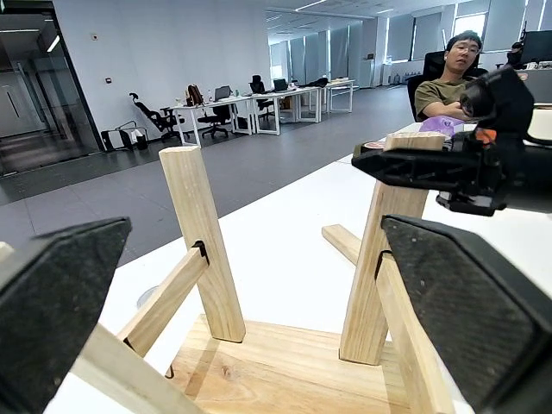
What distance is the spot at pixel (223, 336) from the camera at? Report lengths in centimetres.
29.5 cm.
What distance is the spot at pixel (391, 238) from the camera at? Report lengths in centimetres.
9.0 cm.
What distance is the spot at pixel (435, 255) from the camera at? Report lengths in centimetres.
6.9 cm.
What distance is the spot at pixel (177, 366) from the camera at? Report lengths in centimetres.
27.9 cm.
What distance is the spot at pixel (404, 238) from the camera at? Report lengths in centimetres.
8.3 cm.
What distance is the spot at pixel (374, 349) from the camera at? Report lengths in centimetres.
24.7 cm.
